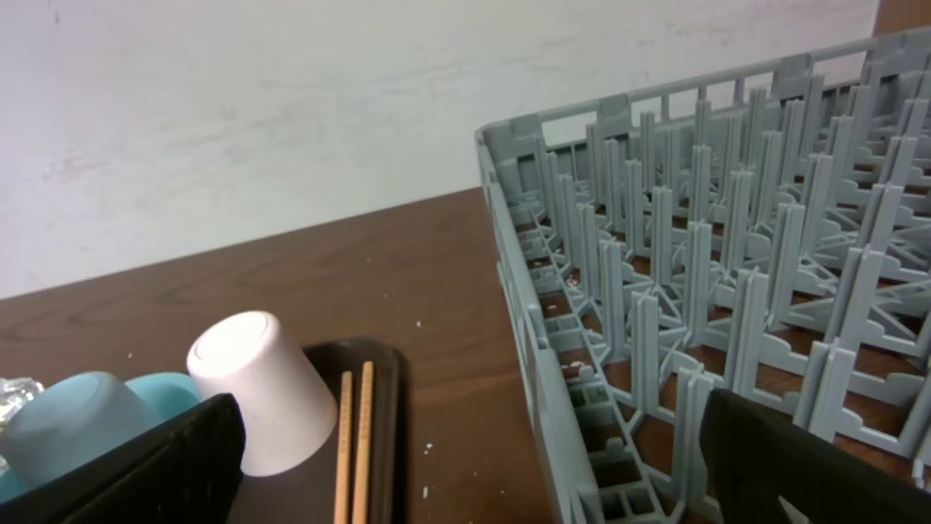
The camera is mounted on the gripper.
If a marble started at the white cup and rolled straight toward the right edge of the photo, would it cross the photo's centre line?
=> yes
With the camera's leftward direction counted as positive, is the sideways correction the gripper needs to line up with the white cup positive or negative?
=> positive
